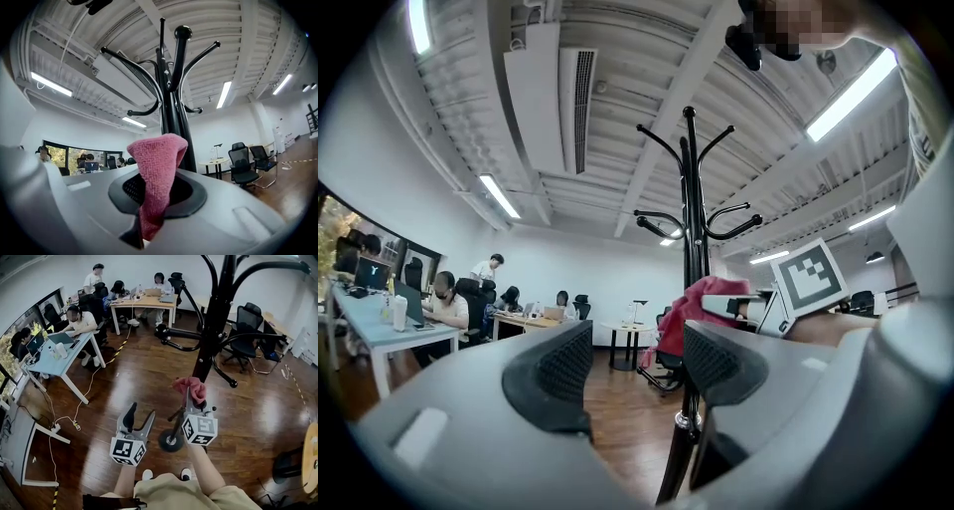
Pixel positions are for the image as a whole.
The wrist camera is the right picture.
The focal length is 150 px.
Input: I'd like to know which is nearer the camera: pixel (634, 111) or the pole at (693, 255).
Output: pole at (693, 255)
Input: How far is pixel (516, 272) from where the picture was taken? Use m. Just the number.
Output: 2.81
Input: What is the true 3D distance from pixel (718, 228) to the pole at (693, 255)? Use m. Just the number.
Output: 3.52
Input: What is the distance between the camera and pixel (607, 157)? Use m. Just the number.
Output: 1.81
Input: Work out how far pixel (710, 348) is from pixel (548, 325). Use m. Just the number.
Output: 2.19
